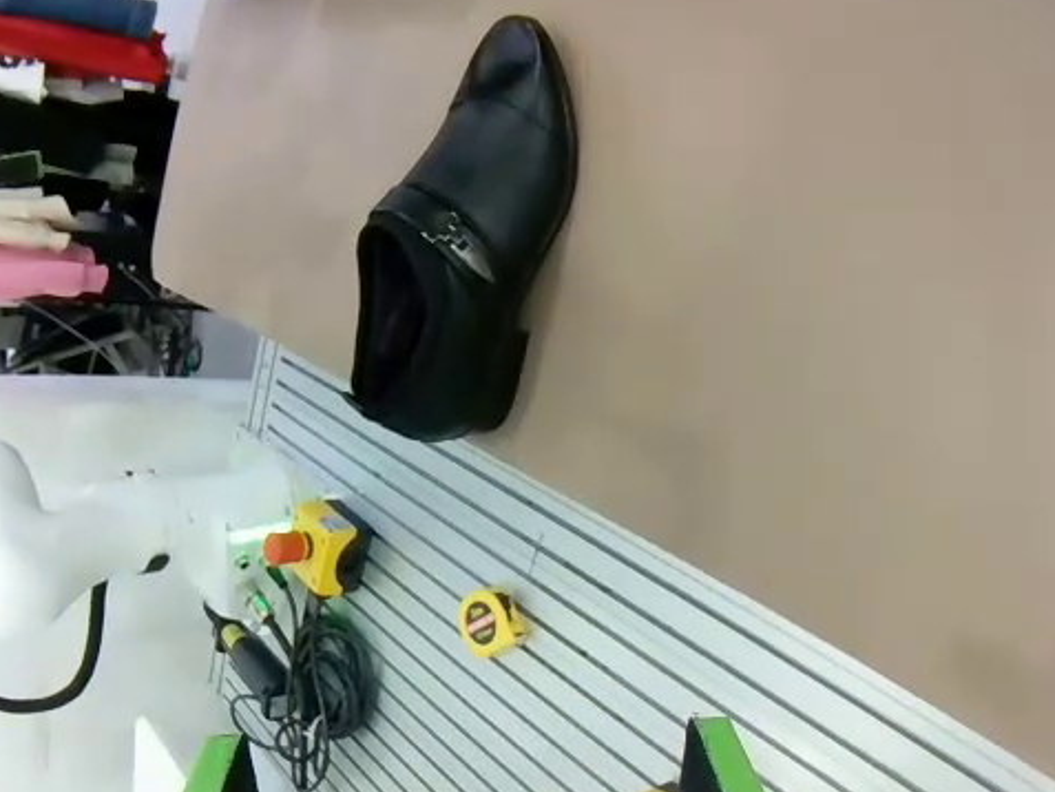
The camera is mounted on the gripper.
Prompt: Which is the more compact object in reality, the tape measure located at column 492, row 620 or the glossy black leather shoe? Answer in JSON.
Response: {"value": "tape measure"}

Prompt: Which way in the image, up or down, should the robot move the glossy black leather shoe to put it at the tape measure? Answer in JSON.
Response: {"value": "down"}

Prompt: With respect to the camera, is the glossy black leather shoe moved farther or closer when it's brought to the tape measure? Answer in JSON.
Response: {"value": "farther"}

